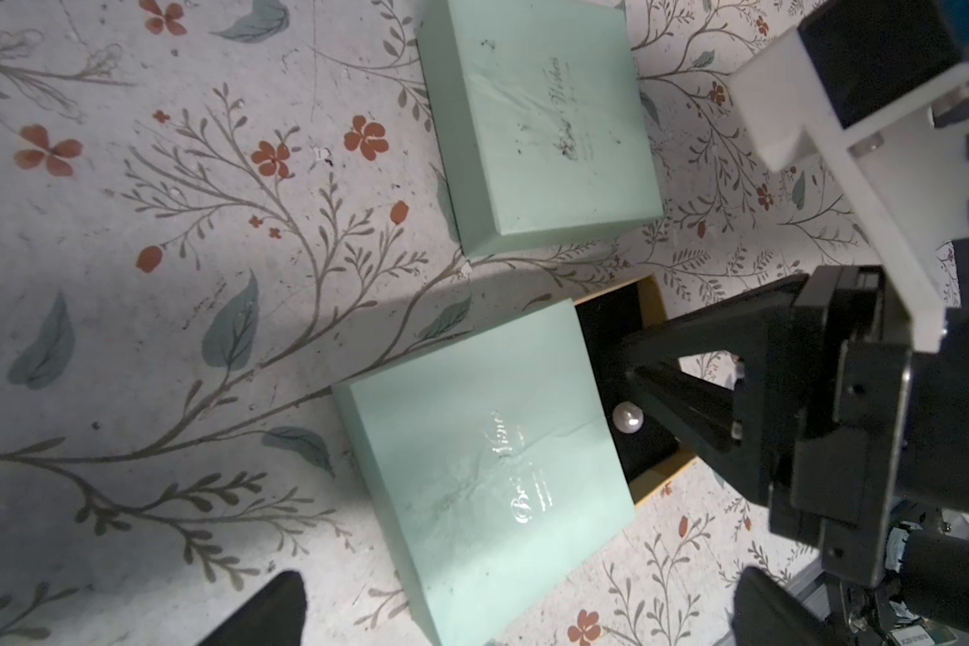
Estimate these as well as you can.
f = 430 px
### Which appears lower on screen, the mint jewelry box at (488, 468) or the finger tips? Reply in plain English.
The finger tips are lower in the image.

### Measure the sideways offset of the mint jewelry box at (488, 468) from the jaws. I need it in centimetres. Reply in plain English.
Maybe 0.9 centimeters to the left.

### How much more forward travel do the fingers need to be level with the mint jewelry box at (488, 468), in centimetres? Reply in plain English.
Estimated 5.4 centimeters.

